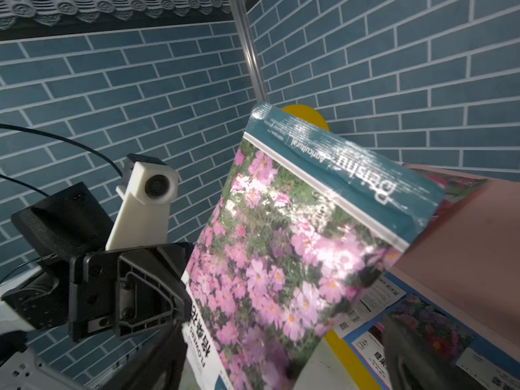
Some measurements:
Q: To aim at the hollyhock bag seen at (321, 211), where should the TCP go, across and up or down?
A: right by 20 mm; up by 36 mm
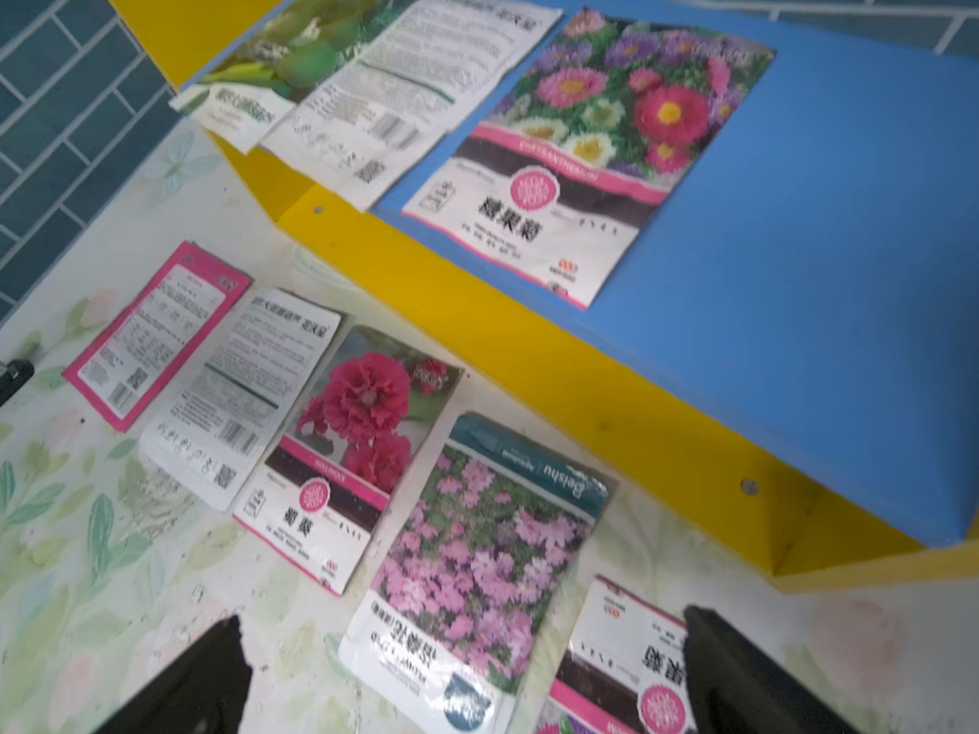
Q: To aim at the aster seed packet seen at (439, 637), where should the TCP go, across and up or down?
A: left by 9 mm; down by 171 mm
